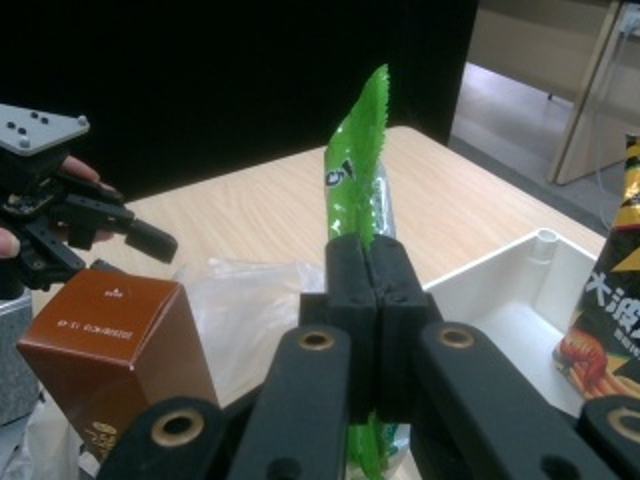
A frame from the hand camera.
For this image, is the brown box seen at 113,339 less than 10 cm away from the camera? no
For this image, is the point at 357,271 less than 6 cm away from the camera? no
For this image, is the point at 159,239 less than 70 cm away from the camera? yes
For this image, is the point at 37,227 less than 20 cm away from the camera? no
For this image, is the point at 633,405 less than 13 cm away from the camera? yes
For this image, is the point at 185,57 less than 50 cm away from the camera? no
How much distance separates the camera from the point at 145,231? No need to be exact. 34 cm
